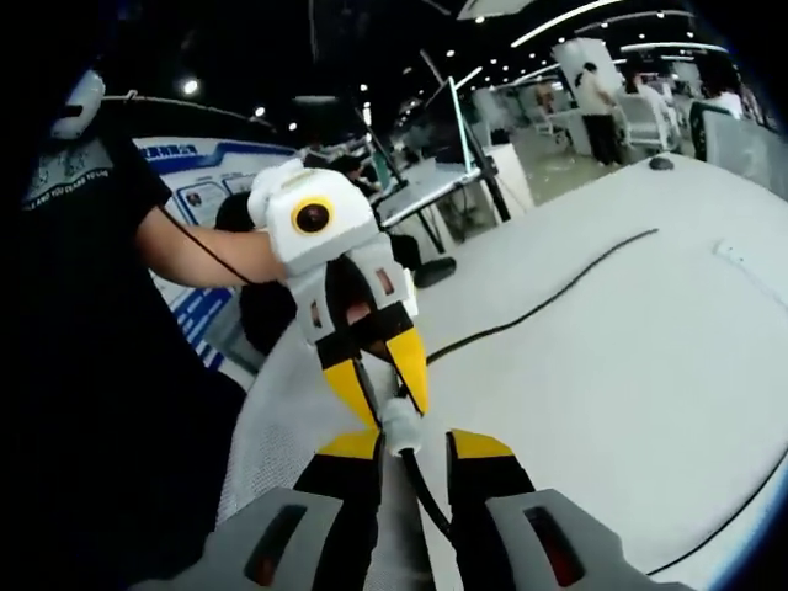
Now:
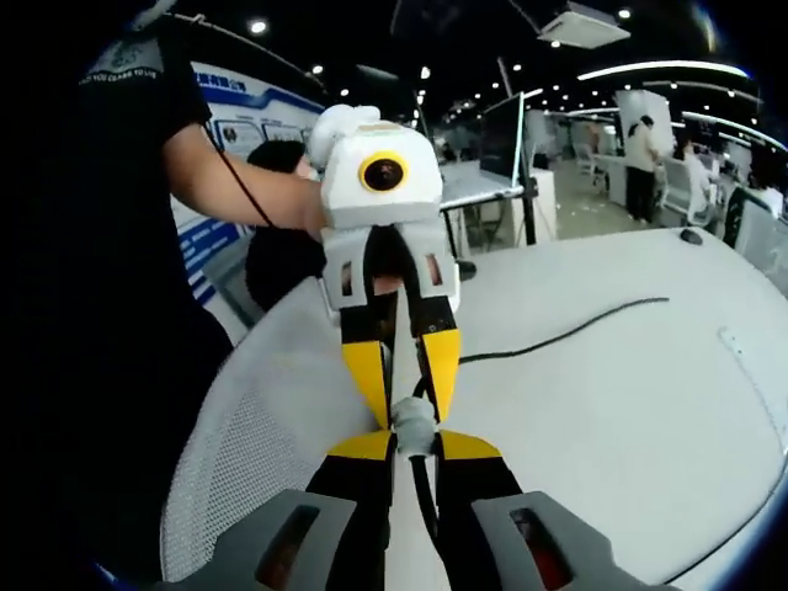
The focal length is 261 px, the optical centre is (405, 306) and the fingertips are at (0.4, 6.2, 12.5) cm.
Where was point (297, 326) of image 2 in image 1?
[296, 363]
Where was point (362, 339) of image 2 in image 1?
[339, 361]
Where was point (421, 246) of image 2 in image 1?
[370, 265]
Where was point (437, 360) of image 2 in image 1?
[403, 359]
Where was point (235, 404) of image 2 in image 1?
[258, 443]
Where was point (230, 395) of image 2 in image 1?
[253, 434]
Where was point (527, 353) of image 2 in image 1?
[523, 321]
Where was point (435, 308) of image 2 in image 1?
[393, 314]
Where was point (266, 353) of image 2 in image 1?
[275, 392]
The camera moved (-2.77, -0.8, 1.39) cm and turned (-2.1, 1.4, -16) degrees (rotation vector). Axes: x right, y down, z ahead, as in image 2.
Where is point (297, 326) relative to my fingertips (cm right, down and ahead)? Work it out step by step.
Same point in image 1: (296, 363)
Lens distortion: too large to triangulate
Depth by eye ≈ 30.4 cm
Right of the camera ≈ -13.4 cm
Down from the camera ≈ 2.6 cm
Offset = (right, down, depth) - fingertips = (-13.4, 2.6, 30.4) - (0.4, 6.2, 12.5) = (-13.8, -3.6, 17.9) cm
Between the fingers? no
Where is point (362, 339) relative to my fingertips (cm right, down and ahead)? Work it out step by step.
Same point in image 1: (339, 361)
Lens distortion: small
Corrected for the turn = (339, 361) rotated by (2.1, -1.4, 16) degrees = (321, 330)
Shift in x = 321 - 362 = -41 px
Pixels from centre = 321 - 405 = -84 px
Depth = (focal length × move right - pixels from centre × move ahead) / shift = (261 × (-2.77) - (-84) × 1.39) / (-41) = (-722.97 - (-116.76)) / (-41) = -606.21 / (-41) = 14.8 cm
Right of the camera = (x - centre x) × depth / focal length = (362 - 405) × 14.8 / 261 = -2.4 cm
Down from the camera = (y - centre y) × depth / focal length = (339 - 306) × 14.8 / 261 = 1.9 cm
Offset = (right, down, depth) - fingertips = (-2.4, 1.9, 14.8) - (0.4, 6.2, 12.5) = (-2.8, -4.3, 2.3) cm
Between the fingers? no
